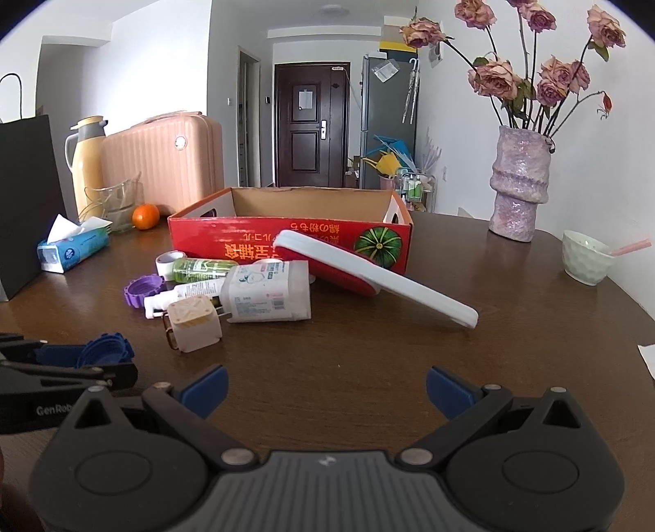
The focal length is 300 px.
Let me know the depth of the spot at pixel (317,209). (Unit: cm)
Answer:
57.5 centimetres
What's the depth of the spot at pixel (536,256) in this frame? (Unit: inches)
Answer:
19.3 inches
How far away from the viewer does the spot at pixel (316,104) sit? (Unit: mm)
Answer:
4056 millimetres
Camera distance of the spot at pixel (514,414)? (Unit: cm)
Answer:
7.3 centimetres
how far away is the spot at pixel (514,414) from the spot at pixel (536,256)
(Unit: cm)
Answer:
55.6 centimetres
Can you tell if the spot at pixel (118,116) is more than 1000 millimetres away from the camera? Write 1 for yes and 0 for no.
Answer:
1
